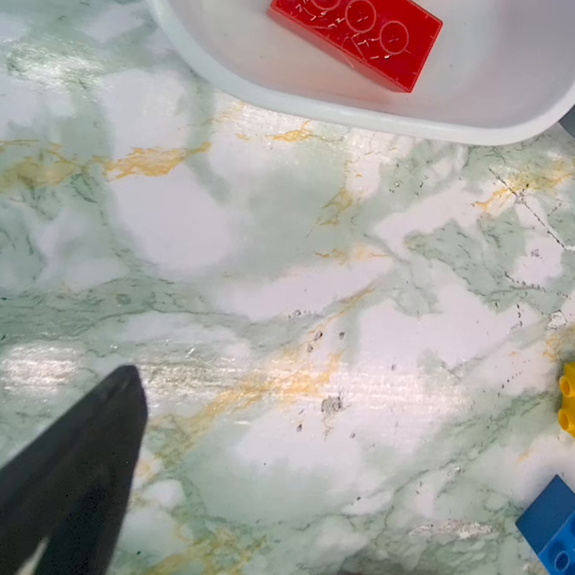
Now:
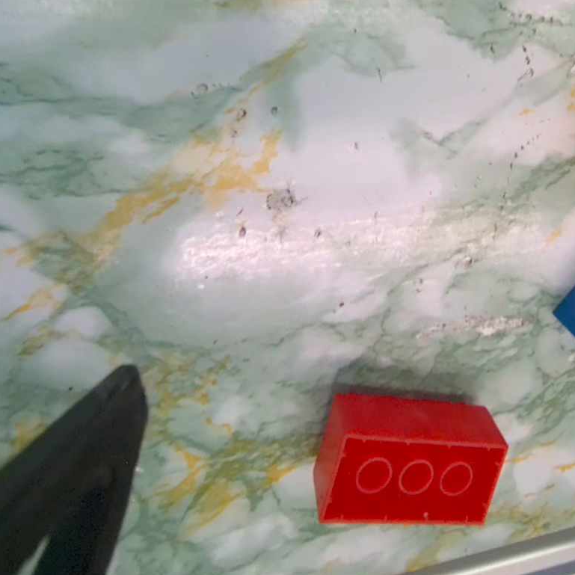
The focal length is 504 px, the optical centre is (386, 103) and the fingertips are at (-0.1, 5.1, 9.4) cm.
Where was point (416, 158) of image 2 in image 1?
[433, 381]
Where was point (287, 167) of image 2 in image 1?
[341, 379]
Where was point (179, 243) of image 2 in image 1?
[252, 433]
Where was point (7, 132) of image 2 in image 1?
[157, 333]
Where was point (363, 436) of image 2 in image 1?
out of view
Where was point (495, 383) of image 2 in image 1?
out of view
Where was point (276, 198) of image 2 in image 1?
[328, 403]
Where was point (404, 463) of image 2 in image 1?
out of view
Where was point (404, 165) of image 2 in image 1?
[423, 386]
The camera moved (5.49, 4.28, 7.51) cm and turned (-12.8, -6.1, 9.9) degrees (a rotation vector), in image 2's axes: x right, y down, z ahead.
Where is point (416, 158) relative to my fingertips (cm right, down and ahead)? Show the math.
In image 1: (433, 381)
Lens distortion: small
Corrected for the turn = (433, 381) rotated by (12.8, 6.1, -9.9) degrees = (516, 237)
Shift in x = 516 - 416 = 100 px
Pixels from centre = 516 - 386 = 130 px
Depth = (focal length * move right - pixels from centre * move ahead) / shift = (504 * 5.49 - 130 * 7.51) / 100 = (2766.96 - 976.3) / 100 = 1790.66 / 100 = 17.9 cm
Right of the camera ~ 1.1 cm
Down from the camera ~ 1.8 cm
From the fingertips = (right, down, depth) - fingertips = (1.1, 1.8, 17.9) - (-0.1, 5.1, 9.4) = (1.2, -3.3, 8.5) cm
If I closed now, would that point be between the fingertips? no
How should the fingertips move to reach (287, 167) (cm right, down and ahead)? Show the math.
In image 1: (341, 379)
Lens distortion: small
Corrected for the turn = (341, 379) rotated by (12.8, 6.1, -9.9) degrees = (431, 246)
Shift in x = 431 - 287 = 144 px
Pixels from centre = 431 - 386 = 45 px
Depth = (focal length * move right - pixels from centre * move ahead) / shift = (504 * 5.49 - 45 * 7.51) / 144 = (2766.96 - 337.95) / 144 = 2429.01 / 144 = 16.9 cm
Right of the camera = (x - centre x) * depth / focal length = (287 - 386) * 16.9 / 504 = -3.3 cm
Down from the camera = (y - centre y) * depth / focal length = (167 - 103) * 16.9 / 504 = 2.1 cm
From the fingertips = (right, down, depth) - fingertips = (-3.3, 2.1, 16.9) - (-0.1, 5.1, 9.4) = (-3.2, -3.0, 7.5) cm
If I closed now, would that point be between the fingertips? no
